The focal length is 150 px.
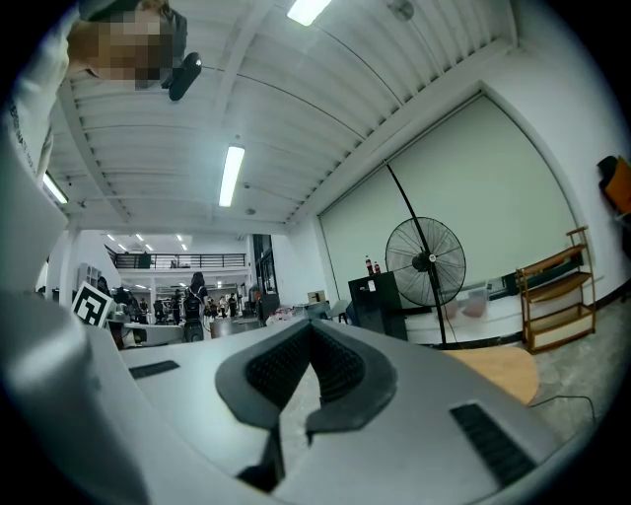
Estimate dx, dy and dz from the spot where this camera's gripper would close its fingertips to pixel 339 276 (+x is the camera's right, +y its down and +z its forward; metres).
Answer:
(0.513, 0.480, 2.687)

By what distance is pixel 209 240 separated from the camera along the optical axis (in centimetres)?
542.1

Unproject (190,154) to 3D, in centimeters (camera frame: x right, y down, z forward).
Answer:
(-162.3, -125.5, 143.6)

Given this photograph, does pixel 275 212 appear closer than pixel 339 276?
No

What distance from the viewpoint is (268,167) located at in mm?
2093

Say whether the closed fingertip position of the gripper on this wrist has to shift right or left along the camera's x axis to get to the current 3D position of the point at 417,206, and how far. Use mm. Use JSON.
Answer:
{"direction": "right", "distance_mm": 1349}

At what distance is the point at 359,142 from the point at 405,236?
1.675 metres

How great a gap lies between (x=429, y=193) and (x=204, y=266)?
7.052 meters

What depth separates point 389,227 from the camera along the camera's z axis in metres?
1.975

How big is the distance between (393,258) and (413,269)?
0.686ft

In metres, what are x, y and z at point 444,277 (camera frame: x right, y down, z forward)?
(1.055, 0.232, 0.960)

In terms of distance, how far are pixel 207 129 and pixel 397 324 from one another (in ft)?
10.031

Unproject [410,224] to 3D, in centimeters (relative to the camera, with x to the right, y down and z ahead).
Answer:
(85.5, -21.5, 116.1)

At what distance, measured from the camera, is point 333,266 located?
2929 mm

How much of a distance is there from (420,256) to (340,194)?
1.927 metres

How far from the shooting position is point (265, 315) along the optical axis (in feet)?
11.160

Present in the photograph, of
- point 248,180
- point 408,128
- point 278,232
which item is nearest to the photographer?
point 408,128

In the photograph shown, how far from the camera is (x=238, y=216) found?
315.0 centimetres

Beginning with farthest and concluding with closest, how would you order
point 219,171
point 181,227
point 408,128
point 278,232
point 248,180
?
point 278,232, point 181,227, point 248,180, point 219,171, point 408,128

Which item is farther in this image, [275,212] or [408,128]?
[275,212]

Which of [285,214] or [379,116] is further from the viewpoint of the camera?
[285,214]

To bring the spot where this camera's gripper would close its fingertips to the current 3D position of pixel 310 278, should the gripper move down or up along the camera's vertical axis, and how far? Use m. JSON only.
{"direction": "down", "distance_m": 0.598}

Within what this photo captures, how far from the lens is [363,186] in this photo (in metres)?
2.320

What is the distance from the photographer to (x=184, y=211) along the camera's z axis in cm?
242.3

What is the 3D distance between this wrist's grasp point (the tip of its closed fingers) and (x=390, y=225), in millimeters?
2197

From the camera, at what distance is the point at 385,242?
204.3 centimetres

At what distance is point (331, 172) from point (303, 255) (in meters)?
1.899
